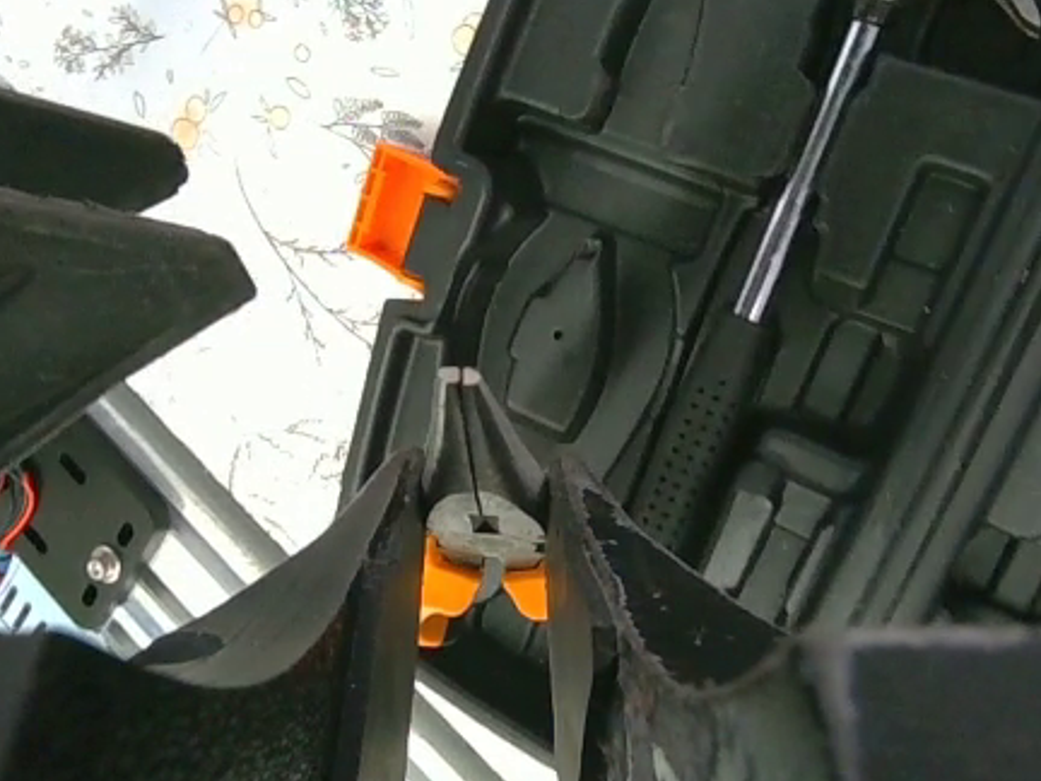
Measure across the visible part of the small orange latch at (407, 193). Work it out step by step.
Physical span ≈ 3.7 cm
Opposite edges: (381, 265), (422, 155)
Apparent span = sqrt((422 - 381)^2 + (265 - 155)^2) = 117 px
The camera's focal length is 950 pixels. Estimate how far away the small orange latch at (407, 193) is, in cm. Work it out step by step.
Depth = focal length * physical span / apparent span = 950 * 3.7 / 117 = 30.0 cm
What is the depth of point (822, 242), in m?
0.229
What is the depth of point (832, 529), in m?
0.236
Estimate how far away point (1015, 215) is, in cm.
20.8
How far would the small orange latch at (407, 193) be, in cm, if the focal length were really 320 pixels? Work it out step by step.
Depth = focal length * physical span / apparent span = 320 * 3.7 / 117 = 10.1 cm
